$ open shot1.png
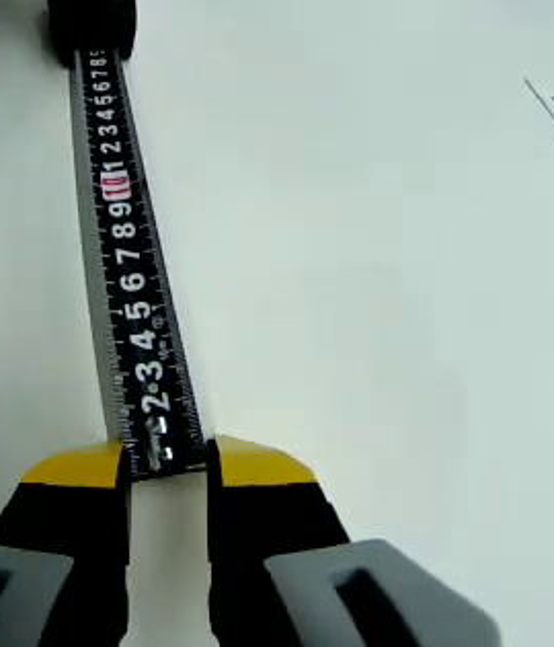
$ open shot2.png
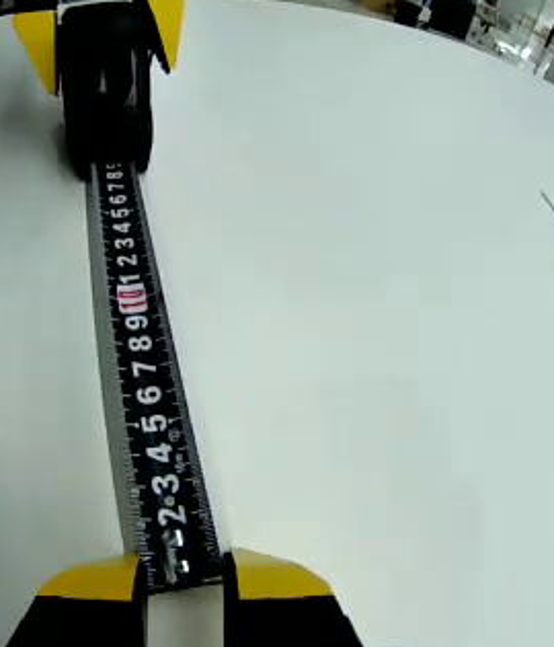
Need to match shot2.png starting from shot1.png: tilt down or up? up
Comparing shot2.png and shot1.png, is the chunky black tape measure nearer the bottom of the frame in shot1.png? no
